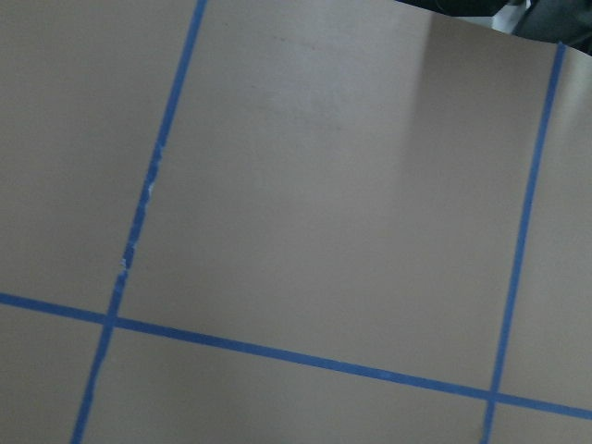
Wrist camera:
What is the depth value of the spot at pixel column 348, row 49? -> It's roughly 46.4 cm from the lens.
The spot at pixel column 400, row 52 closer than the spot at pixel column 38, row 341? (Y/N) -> N
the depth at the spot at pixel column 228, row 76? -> 44.7 cm or so.
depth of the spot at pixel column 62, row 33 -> 43.2 cm from the camera.
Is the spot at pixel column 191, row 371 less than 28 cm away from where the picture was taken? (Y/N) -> N
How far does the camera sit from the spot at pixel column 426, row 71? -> Its depth is about 47.1 cm.
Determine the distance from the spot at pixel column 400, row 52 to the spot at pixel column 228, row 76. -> Looks like 19.1 cm.
